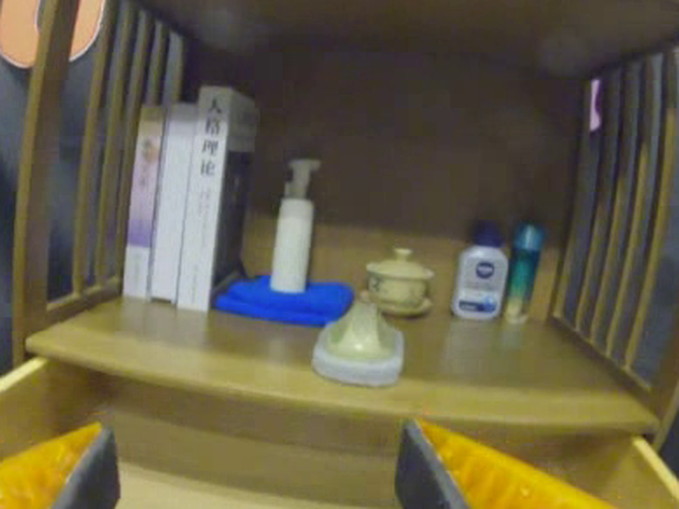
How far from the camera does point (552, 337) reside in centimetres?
63.2

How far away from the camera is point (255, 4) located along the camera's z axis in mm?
510

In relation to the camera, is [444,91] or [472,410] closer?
[472,410]

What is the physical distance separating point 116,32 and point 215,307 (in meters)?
0.36

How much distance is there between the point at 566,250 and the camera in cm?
69.8

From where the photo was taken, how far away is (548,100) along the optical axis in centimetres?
68.5

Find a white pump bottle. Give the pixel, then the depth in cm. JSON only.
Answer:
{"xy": [292, 225], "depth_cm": 67.8}

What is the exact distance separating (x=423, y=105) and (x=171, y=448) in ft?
1.80

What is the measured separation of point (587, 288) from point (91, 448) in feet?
1.98

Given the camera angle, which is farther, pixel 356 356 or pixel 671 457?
pixel 671 457

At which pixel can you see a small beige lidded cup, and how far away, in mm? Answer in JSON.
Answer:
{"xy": [400, 279], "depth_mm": 649}

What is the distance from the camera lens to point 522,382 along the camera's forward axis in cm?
47.3

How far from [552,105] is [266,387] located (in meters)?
0.55

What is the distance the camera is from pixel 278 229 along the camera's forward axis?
2.266 ft

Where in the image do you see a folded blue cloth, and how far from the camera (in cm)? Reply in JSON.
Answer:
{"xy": [269, 304], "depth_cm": 59.6}

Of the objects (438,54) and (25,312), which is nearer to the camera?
(25,312)

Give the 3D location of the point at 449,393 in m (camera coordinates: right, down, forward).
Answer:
(0.091, 0.130, 0.440)

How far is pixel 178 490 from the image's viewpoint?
412mm

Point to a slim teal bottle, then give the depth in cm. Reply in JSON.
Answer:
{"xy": [522, 269], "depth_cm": 70.2}

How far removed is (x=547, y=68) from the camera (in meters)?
0.64

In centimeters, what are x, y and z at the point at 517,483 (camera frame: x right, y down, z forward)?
(4.1, 5.9, 11.2)
